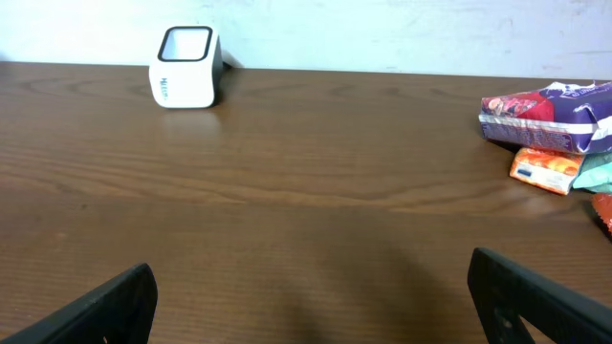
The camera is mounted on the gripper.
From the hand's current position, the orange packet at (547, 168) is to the right.
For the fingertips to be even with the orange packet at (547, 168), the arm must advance 215 mm.
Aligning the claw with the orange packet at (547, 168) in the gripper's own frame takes 247 mm right and 57 mm down.
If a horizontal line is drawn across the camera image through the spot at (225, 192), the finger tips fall below it.
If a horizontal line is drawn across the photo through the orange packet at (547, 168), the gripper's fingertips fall below it.
